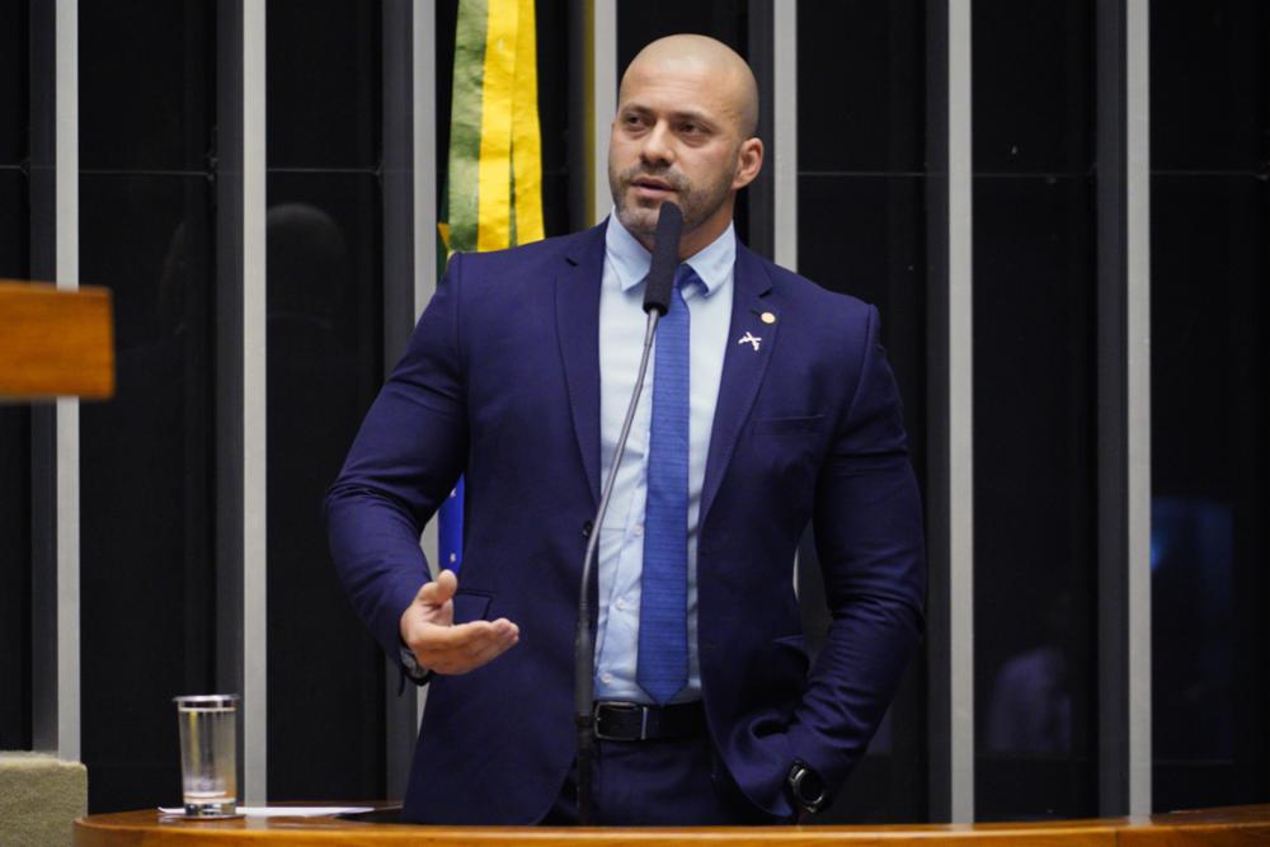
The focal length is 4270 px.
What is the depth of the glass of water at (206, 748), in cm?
446.9
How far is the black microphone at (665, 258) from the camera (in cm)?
456.6
